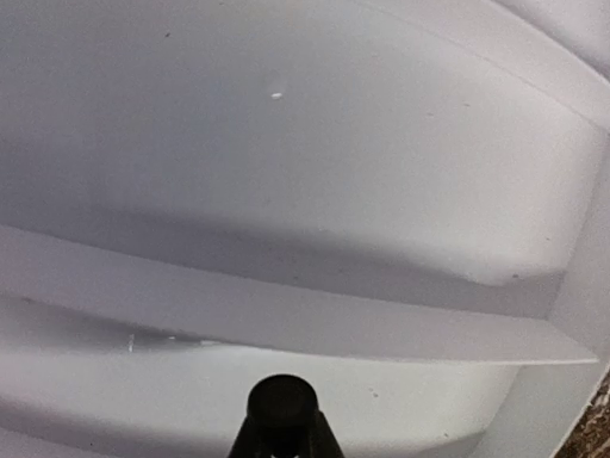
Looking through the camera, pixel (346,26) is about 0.093m away.
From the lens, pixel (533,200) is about 0.124m away.
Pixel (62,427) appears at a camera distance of 0.107m.
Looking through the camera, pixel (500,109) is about 0.110m away.
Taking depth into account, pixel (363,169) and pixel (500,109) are 0.049m apart.
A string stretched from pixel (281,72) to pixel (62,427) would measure 0.127m.
